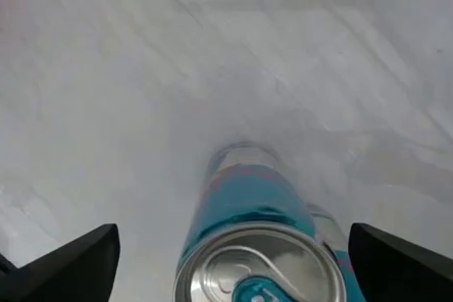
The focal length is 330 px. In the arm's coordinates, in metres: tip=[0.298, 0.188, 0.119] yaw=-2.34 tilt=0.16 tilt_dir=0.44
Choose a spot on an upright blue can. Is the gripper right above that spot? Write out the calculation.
Upright blue can: pixel (259, 297)
Where the gripper would land: (239, 239)
Gap right in the image ≈ 0.008 m
Gap up in the image ≈ -0.014 m
Image right, in the arm's axes = (cos(yaw), sin(yaw)) = (cos(-2.34), sin(-2.34)) = (-0.696, -0.718)
Image up, in the arm's axes = (-sin(yaw), cos(yaw)) = (0.718, -0.696)
Move = gap right * image right + gap up * image up = 0.008 * (-0.696, -0.718) + (-0.014) * (0.718, -0.696) = (-0.016, 0.004) m
Target = tip + move = (0.298, 0.188) + (-0.016, 0.004) = (0.282, 0.192) m
Distance to move = sqrt((-0.016)^2 + 0.004^2) = 0.016 m
Lined up (within 0.02 m)? 0.016 < 0.02, so yes
